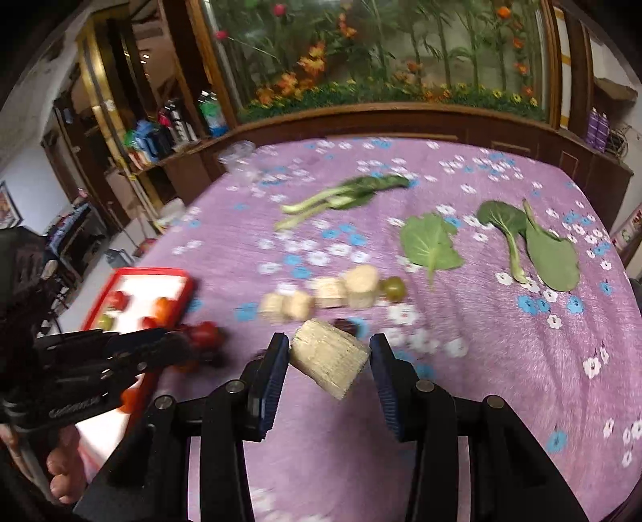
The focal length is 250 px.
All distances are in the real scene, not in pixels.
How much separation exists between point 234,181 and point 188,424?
57.1 cm

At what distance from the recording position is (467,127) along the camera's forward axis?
0.884 m

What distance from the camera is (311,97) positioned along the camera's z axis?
3.413 ft

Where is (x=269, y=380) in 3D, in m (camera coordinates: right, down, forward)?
(-0.021, 0.038, 0.082)

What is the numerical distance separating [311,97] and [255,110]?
355 millimetres

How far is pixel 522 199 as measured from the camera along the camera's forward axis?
1.001ft

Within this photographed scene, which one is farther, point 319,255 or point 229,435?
point 319,255

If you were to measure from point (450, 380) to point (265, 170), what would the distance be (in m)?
0.554

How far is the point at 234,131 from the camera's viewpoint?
3.959 feet

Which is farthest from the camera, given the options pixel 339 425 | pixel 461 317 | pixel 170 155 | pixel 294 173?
pixel 170 155

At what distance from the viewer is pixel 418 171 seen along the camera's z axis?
40.3 cm

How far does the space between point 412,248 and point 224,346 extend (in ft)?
0.761

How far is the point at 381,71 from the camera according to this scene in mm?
878

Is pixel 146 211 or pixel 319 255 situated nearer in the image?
pixel 319 255

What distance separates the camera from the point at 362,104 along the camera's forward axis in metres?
0.989

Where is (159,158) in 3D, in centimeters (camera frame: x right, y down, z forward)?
(-118.0, -82.5, 128.3)

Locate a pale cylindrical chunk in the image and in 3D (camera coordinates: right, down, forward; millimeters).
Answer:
[329, 357], at (1, 37, 110)

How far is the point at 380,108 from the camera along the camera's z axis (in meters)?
0.948
